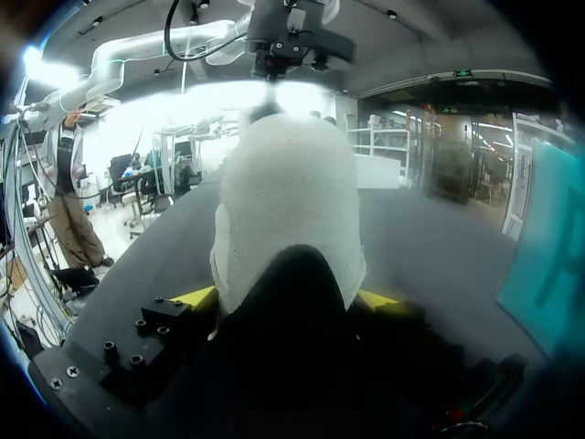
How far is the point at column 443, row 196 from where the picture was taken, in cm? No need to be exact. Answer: around 313 cm
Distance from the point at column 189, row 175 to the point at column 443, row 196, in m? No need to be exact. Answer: around 5.25 m
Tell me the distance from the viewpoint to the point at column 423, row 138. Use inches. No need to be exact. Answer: around 102 in
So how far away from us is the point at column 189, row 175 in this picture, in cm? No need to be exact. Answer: around 325 cm
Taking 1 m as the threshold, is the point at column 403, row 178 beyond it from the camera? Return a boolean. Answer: true
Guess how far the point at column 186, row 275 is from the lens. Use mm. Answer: around 162 mm
